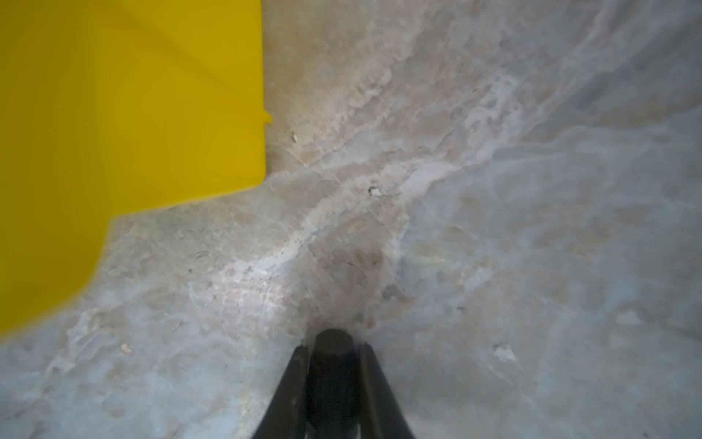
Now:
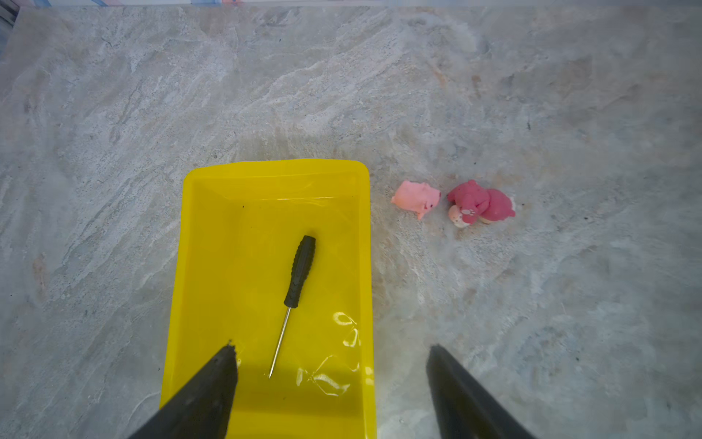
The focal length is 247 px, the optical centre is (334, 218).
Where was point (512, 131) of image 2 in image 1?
out of view
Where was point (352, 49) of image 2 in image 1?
out of view
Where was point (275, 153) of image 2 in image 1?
out of view
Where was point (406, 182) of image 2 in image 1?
out of view
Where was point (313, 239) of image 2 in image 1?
out of view
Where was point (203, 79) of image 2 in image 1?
out of view
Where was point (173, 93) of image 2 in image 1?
out of view
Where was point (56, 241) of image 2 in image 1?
out of view
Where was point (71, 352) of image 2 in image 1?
out of view
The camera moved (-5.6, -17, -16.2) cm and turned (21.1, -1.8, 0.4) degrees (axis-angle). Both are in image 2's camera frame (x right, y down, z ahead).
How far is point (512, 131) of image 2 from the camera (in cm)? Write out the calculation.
In image 1: out of view, so can't triangulate
Depth ≈ 28.6 cm
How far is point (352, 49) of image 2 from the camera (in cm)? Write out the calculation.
In image 1: out of view, so can't triangulate
Depth ≈ 33.0 cm
